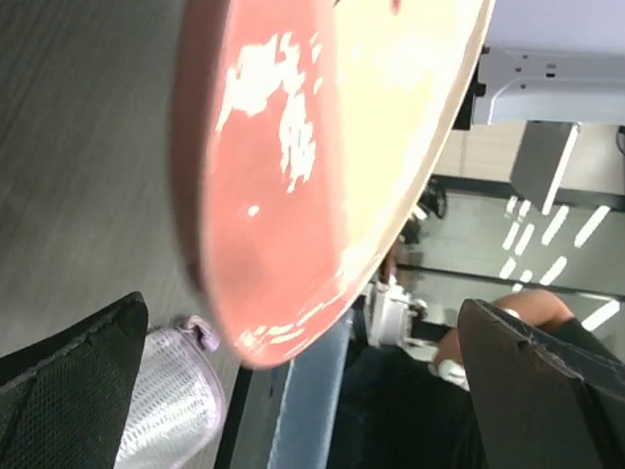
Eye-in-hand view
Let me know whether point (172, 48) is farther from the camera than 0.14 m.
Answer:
yes
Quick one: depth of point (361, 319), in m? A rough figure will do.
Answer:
I'd estimate 0.98 m.
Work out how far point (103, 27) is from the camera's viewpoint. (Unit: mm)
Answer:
Point (103, 27) sits about 177 mm away.
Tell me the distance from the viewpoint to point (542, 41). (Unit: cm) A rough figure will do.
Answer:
Roughly 83 cm from the viewpoint.
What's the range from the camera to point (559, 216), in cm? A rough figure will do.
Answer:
Maybe 409 cm.
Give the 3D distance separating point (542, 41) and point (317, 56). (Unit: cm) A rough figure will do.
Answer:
Straight line: 82 cm.
